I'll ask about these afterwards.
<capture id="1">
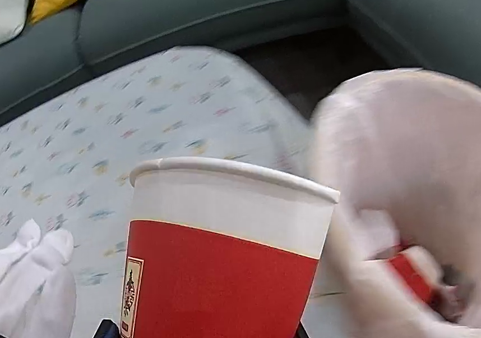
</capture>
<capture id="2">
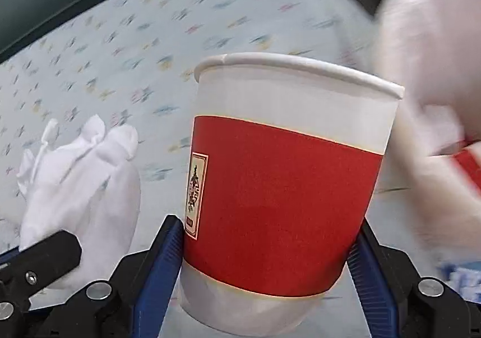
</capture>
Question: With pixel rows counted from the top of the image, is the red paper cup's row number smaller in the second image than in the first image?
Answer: yes

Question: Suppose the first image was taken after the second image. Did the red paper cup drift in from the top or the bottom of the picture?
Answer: the top

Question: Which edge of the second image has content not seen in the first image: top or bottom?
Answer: bottom

